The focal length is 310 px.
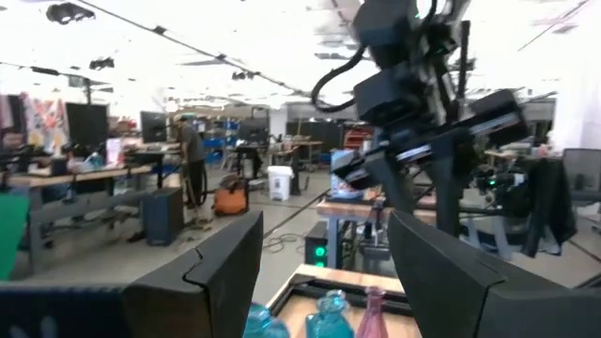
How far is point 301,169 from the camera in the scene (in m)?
6.592

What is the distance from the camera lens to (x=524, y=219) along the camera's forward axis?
208.7cm

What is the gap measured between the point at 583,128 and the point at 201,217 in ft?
18.849

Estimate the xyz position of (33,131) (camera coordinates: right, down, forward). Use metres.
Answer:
(-2.984, -0.440, 3.338)

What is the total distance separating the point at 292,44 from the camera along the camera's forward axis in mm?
5257

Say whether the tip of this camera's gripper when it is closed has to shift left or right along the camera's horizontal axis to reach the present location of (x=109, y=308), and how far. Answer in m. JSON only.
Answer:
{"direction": "left", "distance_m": 0.033}

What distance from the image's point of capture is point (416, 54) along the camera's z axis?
29.5cm

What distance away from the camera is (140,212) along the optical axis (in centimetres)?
377.5

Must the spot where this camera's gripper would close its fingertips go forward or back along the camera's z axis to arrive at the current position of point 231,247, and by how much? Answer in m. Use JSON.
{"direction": "back", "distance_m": 0.035}

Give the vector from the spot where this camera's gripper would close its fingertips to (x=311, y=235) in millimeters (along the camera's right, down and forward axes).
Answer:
(59, 475, 2258)

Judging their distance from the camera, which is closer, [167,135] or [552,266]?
[552,266]

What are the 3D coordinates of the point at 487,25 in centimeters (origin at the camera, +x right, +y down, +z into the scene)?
(290.1, -228.0, 470.9)

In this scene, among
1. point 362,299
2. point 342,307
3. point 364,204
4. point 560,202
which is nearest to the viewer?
point 342,307

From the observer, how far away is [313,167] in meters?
6.560

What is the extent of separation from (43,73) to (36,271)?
2.924 metres

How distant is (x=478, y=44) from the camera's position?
4.992 metres

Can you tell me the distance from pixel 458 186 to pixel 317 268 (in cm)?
73.4

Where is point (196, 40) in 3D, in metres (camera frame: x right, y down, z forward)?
(-1.690, -2.092, 4.843)

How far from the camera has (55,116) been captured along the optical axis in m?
3.544

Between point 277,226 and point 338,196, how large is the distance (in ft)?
7.415

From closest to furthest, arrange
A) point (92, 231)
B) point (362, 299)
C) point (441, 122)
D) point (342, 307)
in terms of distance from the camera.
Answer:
point (441, 122), point (342, 307), point (362, 299), point (92, 231)

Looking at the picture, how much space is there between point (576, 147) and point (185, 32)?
5913 mm

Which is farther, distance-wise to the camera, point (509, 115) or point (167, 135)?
point (167, 135)

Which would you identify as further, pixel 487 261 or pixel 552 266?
pixel 552 266

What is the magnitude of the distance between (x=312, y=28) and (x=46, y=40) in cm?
384.4

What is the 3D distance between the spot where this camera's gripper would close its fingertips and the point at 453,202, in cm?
18.5

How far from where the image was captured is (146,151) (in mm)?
3838
